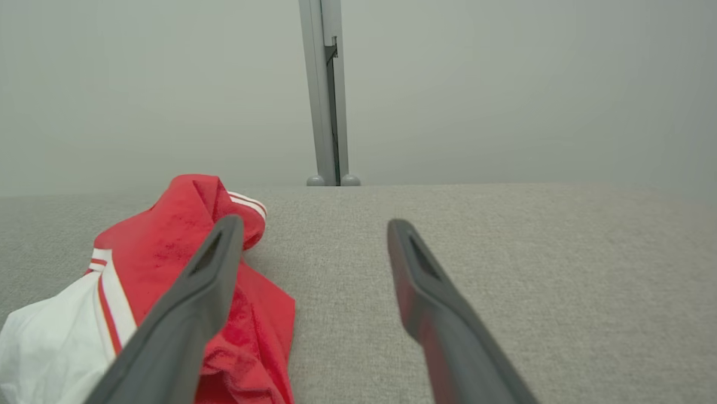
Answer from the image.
pixel (x=581, y=188) distance to camera ... 0.416 meters
closest between pixel (x=328, y=266) and pixel (x=562, y=359) ... Pixel (x=562, y=359)
estimated 3D distance, pixel (x=328, y=266) to pixel (x=562, y=359) ... 0.164 meters
pixel (x=47, y=85) range from camera ... 0.681 meters
greater camera distance (pixel (x=474, y=338), pixel (x=68, y=177)) ... Pixel (x=68, y=177)
